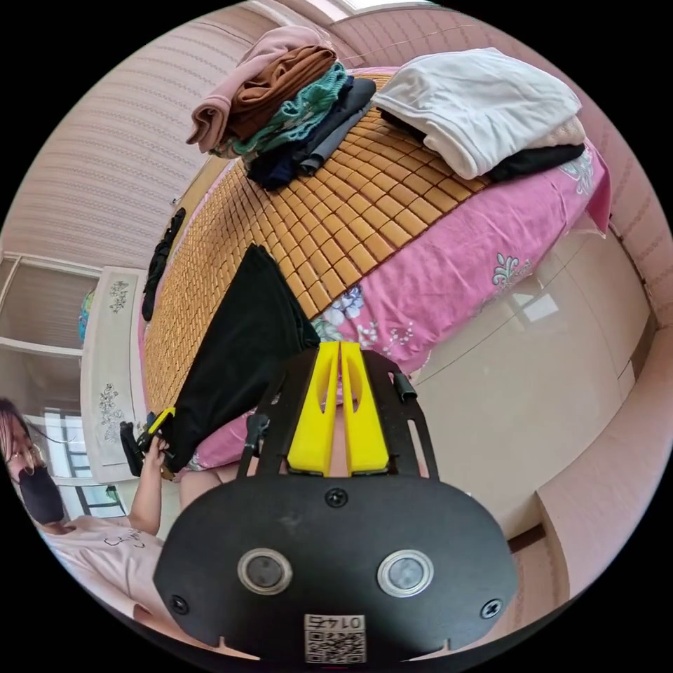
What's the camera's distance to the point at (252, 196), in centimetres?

42.1cm

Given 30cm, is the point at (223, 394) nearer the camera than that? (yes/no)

no

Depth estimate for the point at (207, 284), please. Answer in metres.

0.489m

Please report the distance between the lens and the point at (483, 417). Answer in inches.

23.6in

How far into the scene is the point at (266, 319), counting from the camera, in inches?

12.5in

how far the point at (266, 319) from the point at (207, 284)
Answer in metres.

0.342m

